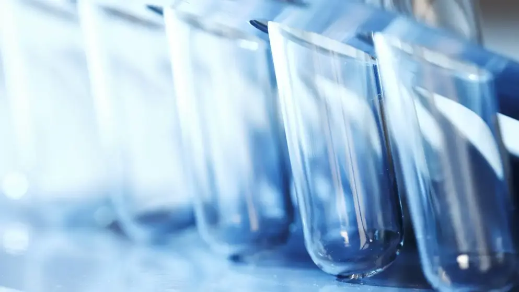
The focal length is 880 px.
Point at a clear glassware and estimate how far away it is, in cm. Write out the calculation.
Location: (337, 152)
Opposite edges: (310, 33), (367, 275)
Apparent span = √((367 - 310)² + (275 - 33)²) = 249 px
Physical span ≈ 4.0 cm
Depth = focal length × physical span / apparent span = 880 × 4.0 / 249 = 14.1 cm
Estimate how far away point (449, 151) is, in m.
0.133
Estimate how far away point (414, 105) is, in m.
0.133
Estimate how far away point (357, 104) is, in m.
0.142
